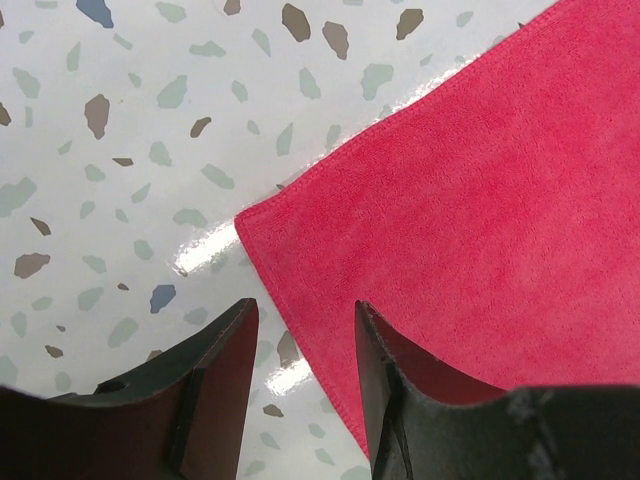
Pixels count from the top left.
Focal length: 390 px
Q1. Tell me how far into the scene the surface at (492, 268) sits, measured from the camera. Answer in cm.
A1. 22.5 cm.

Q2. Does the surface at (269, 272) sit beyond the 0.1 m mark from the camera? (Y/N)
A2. Y

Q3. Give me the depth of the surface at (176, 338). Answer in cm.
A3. It's roughly 22.1 cm from the lens.

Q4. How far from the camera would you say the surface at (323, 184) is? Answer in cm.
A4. Close to 21.4 cm.

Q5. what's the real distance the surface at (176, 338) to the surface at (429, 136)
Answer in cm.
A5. I'd say 18.2 cm.

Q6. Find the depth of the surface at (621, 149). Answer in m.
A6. Somewhere near 0.223 m.

